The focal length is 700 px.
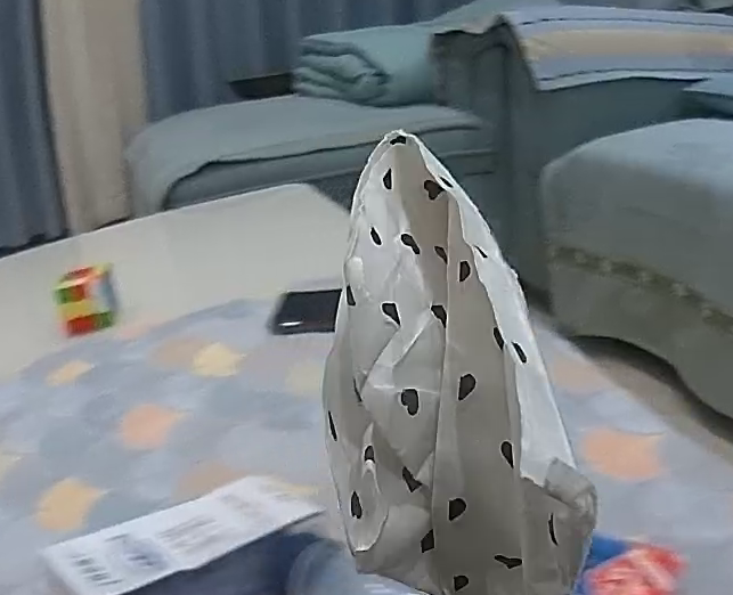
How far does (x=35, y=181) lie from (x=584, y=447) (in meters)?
2.082

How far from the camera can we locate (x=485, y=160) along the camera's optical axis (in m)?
1.459

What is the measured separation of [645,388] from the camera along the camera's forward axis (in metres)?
1.164

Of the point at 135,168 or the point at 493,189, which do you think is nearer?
the point at 493,189

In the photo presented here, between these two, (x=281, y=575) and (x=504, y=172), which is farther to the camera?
(x=504, y=172)

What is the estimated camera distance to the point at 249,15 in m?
2.178

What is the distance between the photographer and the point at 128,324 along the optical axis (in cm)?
70.7

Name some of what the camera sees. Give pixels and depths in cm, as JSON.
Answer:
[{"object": "black phone", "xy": [307, 309], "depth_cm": 63.9}, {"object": "colour cube", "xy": [88, 300], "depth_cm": 69.9}, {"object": "red wrapper", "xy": [634, 581], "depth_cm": 27.6}, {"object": "blue-white box", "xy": [184, 569], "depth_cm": 28.4}]

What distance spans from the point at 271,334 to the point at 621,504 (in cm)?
34.3

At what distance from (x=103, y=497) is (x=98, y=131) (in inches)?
75.82

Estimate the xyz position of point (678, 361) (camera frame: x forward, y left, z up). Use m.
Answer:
(1.086, -0.518, -0.101)

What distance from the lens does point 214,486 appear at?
0.425 metres

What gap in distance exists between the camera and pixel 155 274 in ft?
2.775

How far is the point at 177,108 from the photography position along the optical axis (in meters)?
2.180

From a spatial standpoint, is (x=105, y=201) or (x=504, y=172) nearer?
(x=504, y=172)

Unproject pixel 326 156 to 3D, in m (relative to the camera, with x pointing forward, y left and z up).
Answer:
(1.341, 0.082, 0.271)

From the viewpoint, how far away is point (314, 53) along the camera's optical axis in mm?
1827

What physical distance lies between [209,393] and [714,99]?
1.200 m
